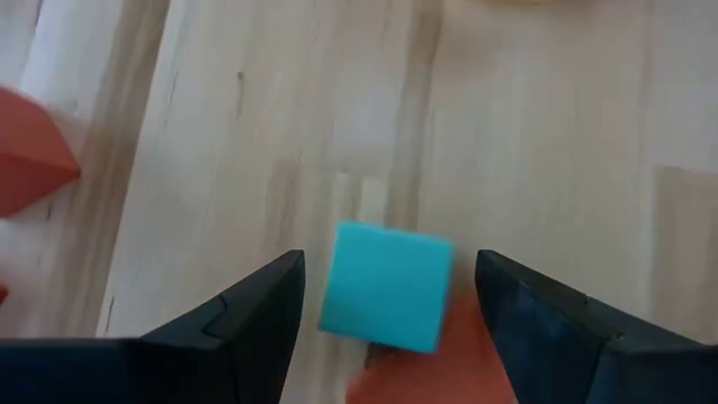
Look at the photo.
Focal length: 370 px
Prompt: Which side edge of the image does the blue block at (389, 275) fail to be nearer to than the orange block at (38, 164), left or right?
(a) right
(b) left
Response: (b) left

Prompt: If the photo were cut vertically halfway between the orange block at (38, 164) and the blue block at (389, 275), would the blue block at (389, 275) be on the left or right piece?
(a) left
(b) right
Response: (b) right

Prompt: Which of the blue block at (389, 275) or the orange block at (38, 164) would a wiper moving upward from the image's bottom border reach sooner?
(a) the orange block
(b) the blue block
Response: (b) the blue block

